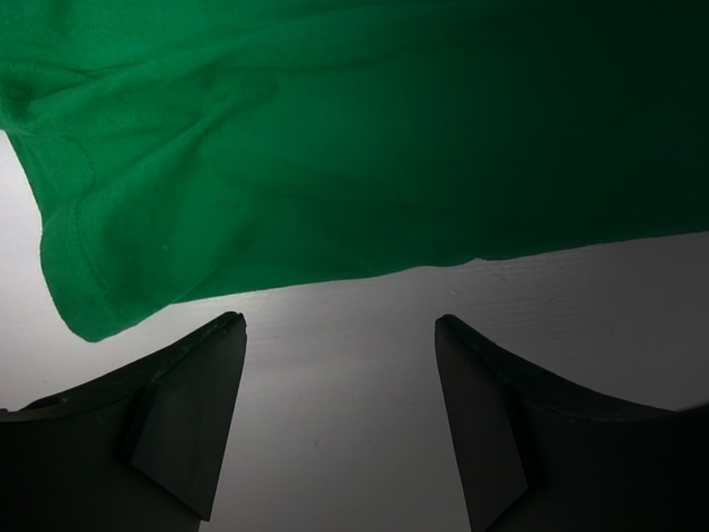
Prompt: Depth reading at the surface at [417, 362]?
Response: About 23.6 centimetres

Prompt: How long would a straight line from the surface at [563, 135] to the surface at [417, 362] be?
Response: About 13.2 centimetres

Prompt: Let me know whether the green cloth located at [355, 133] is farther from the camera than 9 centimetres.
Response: Yes

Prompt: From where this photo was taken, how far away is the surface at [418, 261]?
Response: About 20.3 centimetres

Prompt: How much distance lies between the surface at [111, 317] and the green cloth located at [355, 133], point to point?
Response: About 13.3 centimetres

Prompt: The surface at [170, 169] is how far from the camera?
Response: About 17.7 centimetres

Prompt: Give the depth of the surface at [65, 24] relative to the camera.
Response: About 16.8 centimetres

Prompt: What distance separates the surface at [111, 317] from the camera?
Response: About 19.0 centimetres

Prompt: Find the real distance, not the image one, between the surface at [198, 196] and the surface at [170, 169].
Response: About 1.7 centimetres

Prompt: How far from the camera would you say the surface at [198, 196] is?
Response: About 18.9 centimetres

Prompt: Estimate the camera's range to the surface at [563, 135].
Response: About 18.2 centimetres

